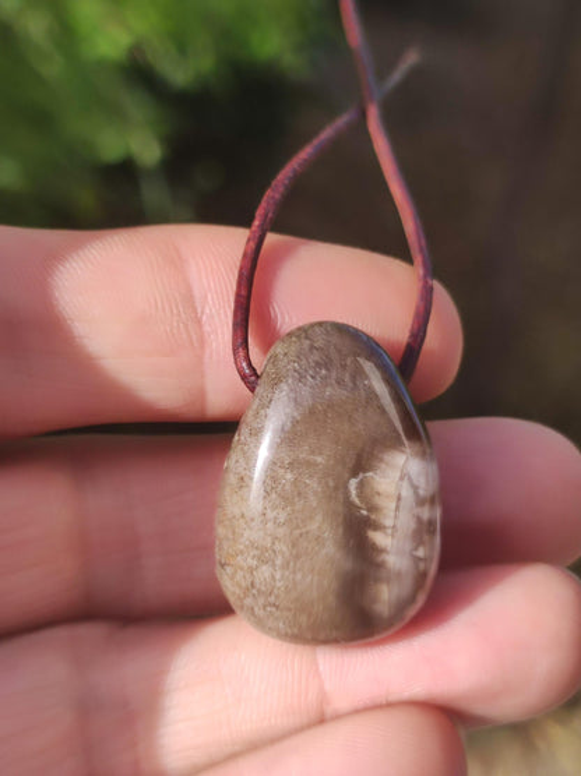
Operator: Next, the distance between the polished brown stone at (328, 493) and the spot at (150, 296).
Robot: 2.9 centimeters
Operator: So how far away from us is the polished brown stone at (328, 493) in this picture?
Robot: 11.8 centimeters
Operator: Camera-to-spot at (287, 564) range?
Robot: 11.8 centimeters
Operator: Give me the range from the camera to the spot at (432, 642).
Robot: 12.3 centimeters
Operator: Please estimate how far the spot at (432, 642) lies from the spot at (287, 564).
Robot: 1.6 centimeters
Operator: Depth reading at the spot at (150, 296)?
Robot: 13.0 centimeters
